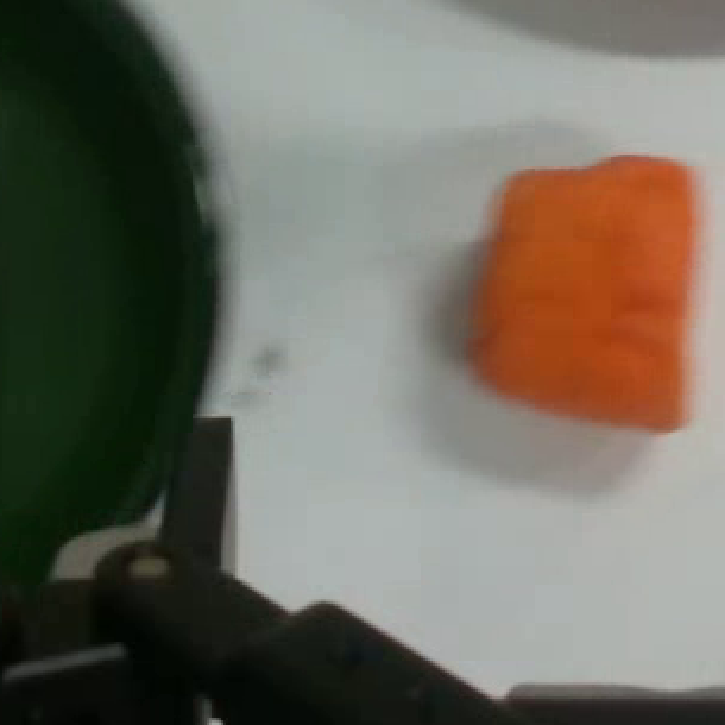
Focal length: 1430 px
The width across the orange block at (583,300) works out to 4.6 centimeters.
